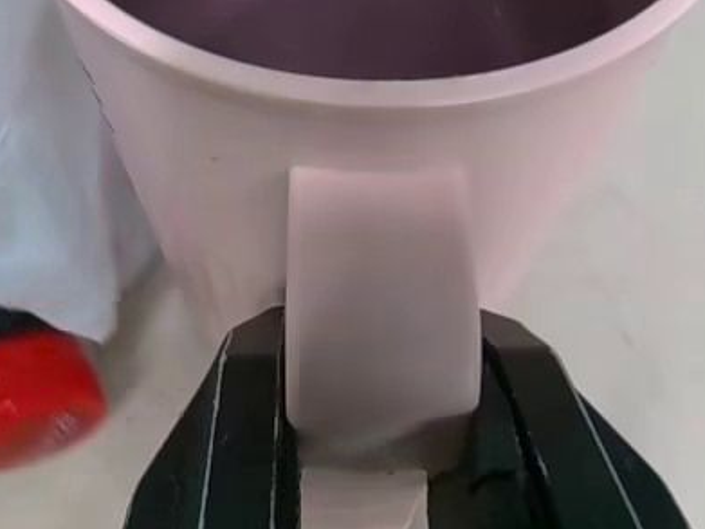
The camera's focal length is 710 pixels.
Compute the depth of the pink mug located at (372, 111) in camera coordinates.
The pink mug located at (372, 111) sits about 61 mm away.
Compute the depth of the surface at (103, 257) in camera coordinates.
The surface at (103, 257) sits about 141 mm away.
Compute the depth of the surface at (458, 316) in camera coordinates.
The surface at (458, 316) sits about 68 mm away.
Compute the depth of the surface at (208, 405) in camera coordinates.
The surface at (208, 405) sits about 67 mm away.
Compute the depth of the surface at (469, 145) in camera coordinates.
The surface at (469, 145) sits about 67 mm away.
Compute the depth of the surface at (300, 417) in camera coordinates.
The surface at (300, 417) sits about 66 mm away.
